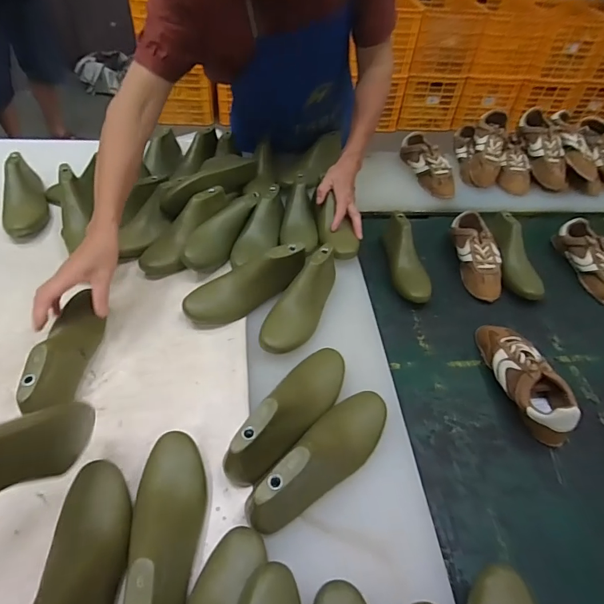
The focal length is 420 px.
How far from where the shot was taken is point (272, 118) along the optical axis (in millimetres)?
958

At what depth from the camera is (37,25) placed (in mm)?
2076

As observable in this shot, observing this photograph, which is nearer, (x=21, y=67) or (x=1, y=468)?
(x=1, y=468)

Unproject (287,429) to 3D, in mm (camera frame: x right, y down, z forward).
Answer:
(-18, 161, 527)

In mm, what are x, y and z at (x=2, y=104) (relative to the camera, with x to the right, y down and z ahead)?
(-1560, -1030, 2172)

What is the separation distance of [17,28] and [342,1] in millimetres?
2064

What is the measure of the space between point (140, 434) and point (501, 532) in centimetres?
50.2

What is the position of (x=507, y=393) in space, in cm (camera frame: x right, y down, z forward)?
(33.1, 14.7, 67.3)

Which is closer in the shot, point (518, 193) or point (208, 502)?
point (208, 502)

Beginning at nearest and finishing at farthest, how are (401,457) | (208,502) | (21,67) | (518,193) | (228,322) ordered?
(208,502)
(401,457)
(228,322)
(518,193)
(21,67)

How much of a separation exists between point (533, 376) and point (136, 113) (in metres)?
0.77

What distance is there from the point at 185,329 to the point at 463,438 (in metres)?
0.47

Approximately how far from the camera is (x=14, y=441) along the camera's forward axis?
1.200ft

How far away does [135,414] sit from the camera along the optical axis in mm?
584

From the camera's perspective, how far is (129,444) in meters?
0.55

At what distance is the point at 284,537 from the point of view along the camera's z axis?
0.50m

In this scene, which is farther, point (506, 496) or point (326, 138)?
point (326, 138)

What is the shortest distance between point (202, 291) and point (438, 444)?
44.1cm

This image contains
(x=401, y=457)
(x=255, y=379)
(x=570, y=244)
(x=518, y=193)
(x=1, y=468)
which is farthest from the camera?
(x=518, y=193)

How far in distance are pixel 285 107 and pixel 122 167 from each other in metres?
0.42

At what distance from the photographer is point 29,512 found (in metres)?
0.50

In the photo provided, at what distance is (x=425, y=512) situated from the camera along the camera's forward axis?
1.699ft

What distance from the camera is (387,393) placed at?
62.8 centimetres
